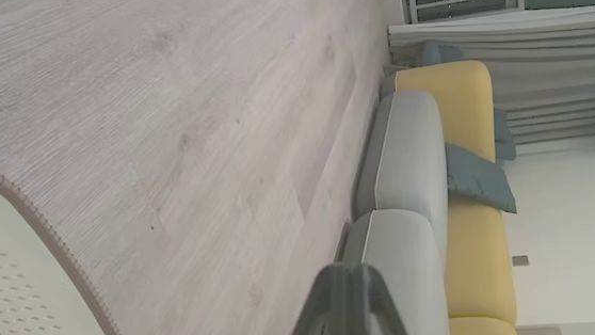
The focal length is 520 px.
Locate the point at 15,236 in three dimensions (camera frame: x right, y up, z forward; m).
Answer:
(-0.240, -0.060, 0.468)

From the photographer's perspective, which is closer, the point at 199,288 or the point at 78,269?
the point at 78,269

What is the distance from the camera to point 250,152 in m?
1.290

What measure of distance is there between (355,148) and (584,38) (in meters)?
2.572

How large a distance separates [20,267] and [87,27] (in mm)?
425

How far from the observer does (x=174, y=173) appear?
960 mm

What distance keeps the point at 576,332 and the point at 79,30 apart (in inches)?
109.64

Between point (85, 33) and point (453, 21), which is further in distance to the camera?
point (453, 21)

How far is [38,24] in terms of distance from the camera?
0.709m

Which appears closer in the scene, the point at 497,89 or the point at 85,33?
the point at 85,33

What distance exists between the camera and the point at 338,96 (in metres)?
2.272

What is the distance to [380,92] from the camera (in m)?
3.453

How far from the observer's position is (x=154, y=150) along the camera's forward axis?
91.2cm

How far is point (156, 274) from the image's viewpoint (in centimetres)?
86.7

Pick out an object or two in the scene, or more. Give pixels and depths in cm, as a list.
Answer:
- teal cushion [479,174]: 310.9 cm

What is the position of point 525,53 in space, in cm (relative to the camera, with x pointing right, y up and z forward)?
(180.5, 91.4, 405.4)

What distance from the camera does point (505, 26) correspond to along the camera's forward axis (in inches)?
157.56

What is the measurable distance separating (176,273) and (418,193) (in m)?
1.414
